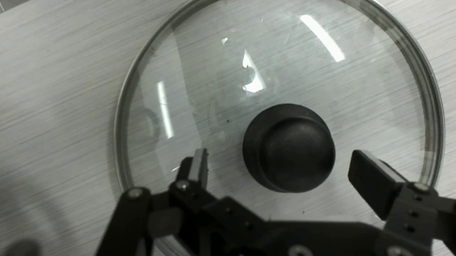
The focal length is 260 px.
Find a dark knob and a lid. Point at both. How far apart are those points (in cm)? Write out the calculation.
Dark knob: pixel (289, 149), depth ~ 16.8 cm
Lid: pixel (319, 60), depth ~ 21.2 cm
Difference in the image plane ~ 7.7 cm
Depth difference = 21.2 - 16.8 = 4.4 cm
Straight-line distance = sqrt(difference in the image plane**2 + depth difference**2) = sqrt(7.7**2 + 4.4**2) = 8.9 cm
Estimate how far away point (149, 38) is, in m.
0.20
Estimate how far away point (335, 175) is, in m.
0.22
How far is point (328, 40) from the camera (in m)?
0.21
